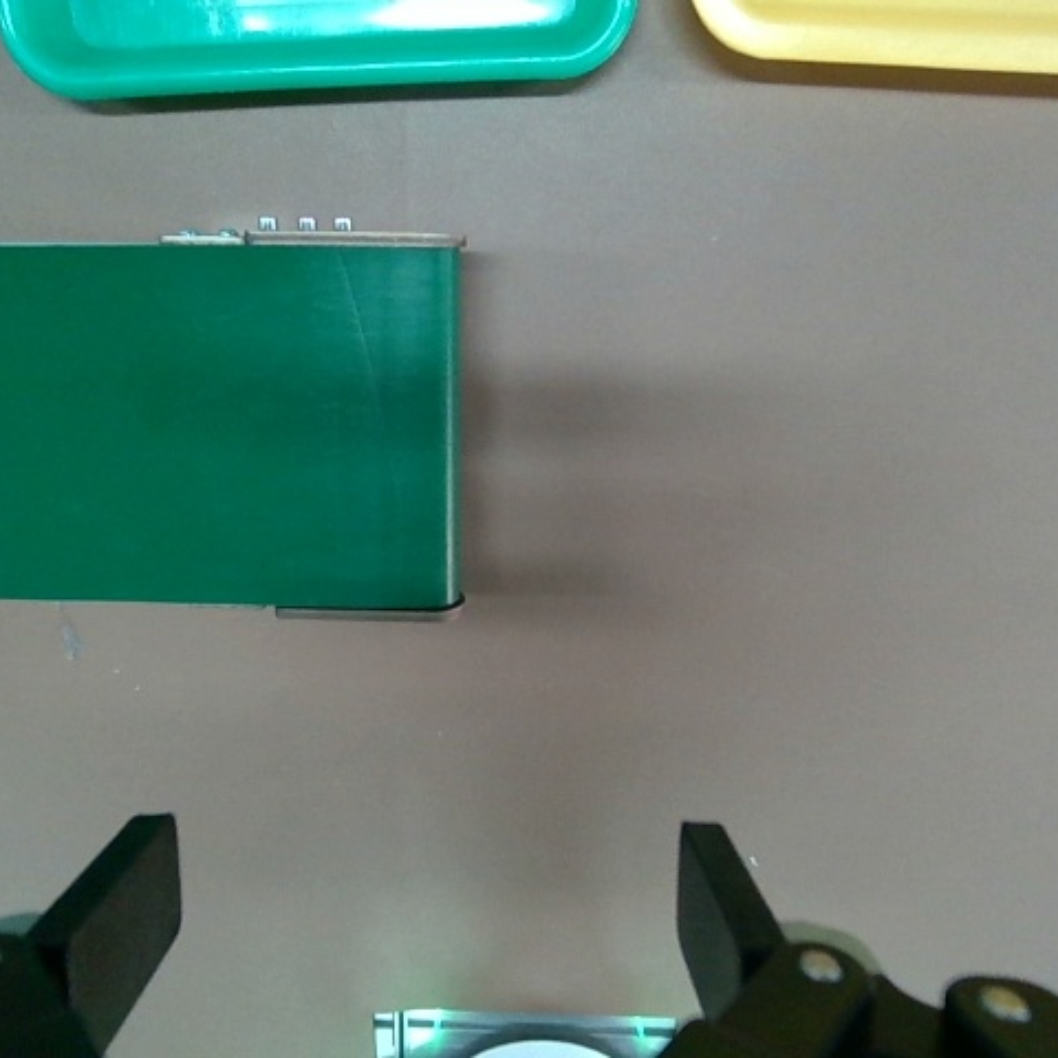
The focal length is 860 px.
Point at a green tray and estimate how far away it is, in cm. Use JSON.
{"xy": [93, 49], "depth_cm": 35.4}
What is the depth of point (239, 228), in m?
0.384
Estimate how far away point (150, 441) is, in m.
0.347
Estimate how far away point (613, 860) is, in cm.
50.6
